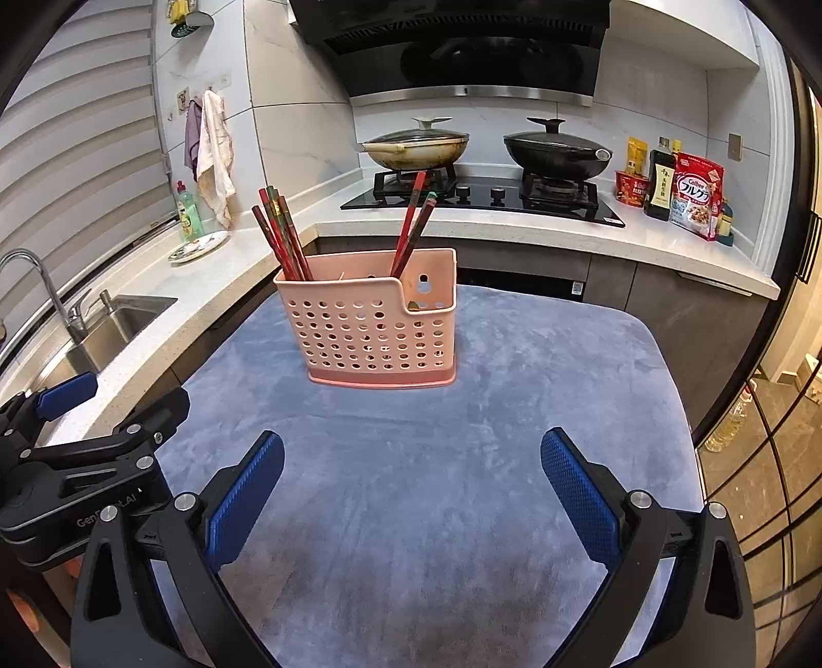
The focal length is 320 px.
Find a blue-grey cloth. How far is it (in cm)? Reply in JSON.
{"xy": [412, 534], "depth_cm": 24.2}
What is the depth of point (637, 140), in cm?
75.2
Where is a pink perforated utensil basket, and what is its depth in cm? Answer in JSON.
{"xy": [358, 332], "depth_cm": 32.8}
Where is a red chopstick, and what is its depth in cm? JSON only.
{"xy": [429, 205], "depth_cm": 24.2}
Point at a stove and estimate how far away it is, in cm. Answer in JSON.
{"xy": [572, 200], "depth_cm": 74.0}
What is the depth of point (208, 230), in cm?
86.3
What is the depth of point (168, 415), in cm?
11.1
